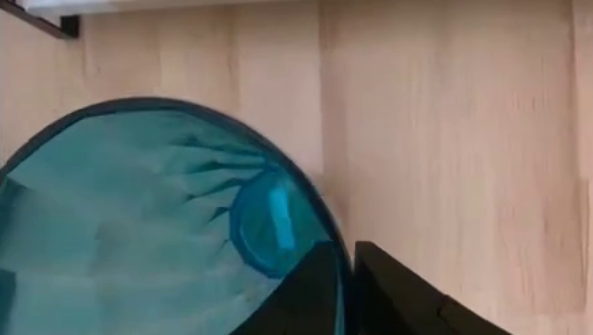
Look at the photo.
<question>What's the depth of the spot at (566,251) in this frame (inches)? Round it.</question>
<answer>9 in</answer>
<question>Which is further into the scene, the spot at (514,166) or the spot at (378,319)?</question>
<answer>the spot at (514,166)</answer>
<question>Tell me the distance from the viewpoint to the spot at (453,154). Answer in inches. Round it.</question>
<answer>9 in</answer>
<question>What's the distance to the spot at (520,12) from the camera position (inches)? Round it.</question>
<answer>9 in</answer>
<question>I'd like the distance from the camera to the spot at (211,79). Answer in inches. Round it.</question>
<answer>10 in</answer>
